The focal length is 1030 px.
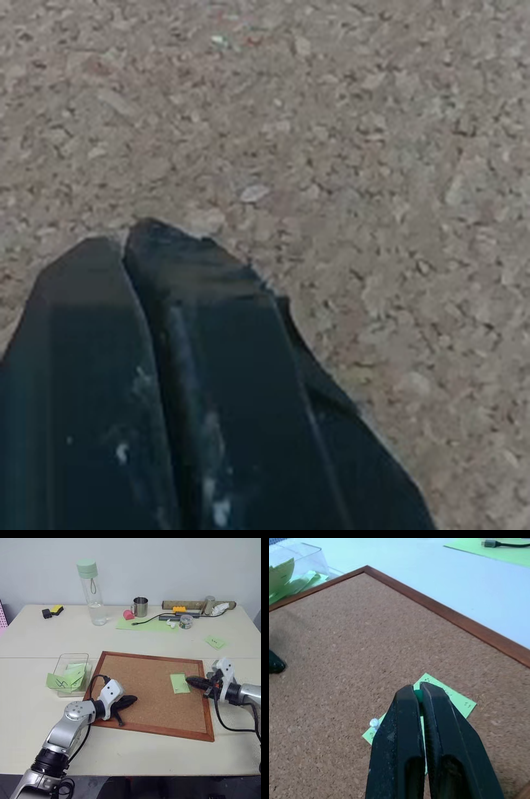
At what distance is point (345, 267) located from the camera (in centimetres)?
11.4

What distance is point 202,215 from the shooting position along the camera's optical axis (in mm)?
114

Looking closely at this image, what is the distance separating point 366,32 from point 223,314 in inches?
2.62

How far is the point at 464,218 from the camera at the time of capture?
0.120m

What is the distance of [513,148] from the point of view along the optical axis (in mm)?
127

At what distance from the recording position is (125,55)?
12.5 centimetres

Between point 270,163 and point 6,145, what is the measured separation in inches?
1.20

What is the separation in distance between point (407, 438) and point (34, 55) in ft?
0.202

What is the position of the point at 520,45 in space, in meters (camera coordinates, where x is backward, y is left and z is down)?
(-0.137, -0.032, -0.028)

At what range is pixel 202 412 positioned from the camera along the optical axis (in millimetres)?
67

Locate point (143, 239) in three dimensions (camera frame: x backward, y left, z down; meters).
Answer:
(-0.100, 0.012, -0.003)

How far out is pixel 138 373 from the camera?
2.80 inches

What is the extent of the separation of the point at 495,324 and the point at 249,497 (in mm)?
57

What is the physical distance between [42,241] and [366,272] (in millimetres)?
35

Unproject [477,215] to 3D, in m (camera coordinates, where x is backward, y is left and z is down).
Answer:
(-0.120, -0.023, -0.006)

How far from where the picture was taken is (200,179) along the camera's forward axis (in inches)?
4.59

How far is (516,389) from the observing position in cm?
11.0
